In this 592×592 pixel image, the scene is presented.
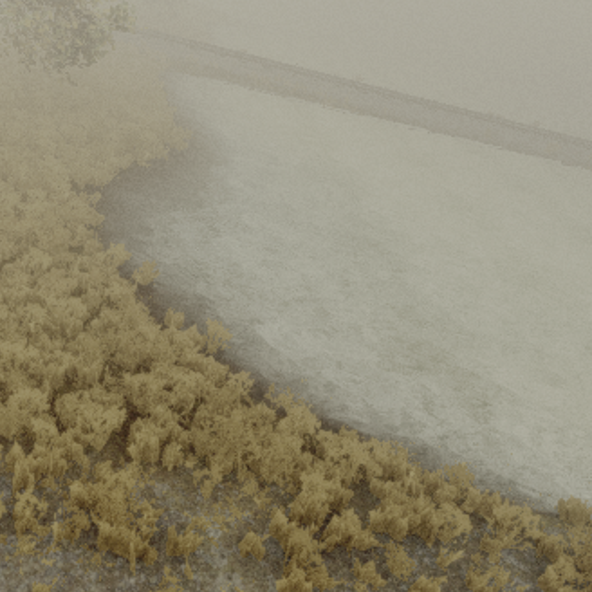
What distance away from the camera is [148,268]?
1092cm

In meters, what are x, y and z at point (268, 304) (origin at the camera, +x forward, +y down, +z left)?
(12.35, 0.16, 0.68)

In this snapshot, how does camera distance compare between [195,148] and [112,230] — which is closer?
[112,230]

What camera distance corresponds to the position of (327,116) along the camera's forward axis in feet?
102

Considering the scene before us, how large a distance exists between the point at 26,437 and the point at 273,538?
132 inches

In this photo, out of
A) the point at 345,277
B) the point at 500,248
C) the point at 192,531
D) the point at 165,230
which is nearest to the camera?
the point at 192,531

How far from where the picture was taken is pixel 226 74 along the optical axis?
3021cm

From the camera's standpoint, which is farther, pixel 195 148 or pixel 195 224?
pixel 195 148

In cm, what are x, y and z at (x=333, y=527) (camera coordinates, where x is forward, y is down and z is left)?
(729, 281, -38)

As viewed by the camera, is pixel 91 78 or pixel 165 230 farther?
pixel 91 78

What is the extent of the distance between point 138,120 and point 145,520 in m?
16.0

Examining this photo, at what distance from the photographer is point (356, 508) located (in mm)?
8069

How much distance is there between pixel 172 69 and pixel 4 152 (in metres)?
17.6

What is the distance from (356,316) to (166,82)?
18104mm

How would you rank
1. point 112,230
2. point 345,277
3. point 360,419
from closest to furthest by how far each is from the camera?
point 360,419 < point 112,230 < point 345,277

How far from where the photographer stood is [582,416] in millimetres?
13165

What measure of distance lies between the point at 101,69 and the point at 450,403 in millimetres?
20051

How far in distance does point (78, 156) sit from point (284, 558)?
1169 centimetres

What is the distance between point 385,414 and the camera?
10489 millimetres

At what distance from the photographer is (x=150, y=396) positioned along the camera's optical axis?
8194mm

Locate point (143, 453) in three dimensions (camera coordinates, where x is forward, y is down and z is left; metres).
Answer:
(7.41, 2.08, 2.04)

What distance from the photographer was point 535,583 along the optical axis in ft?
26.5
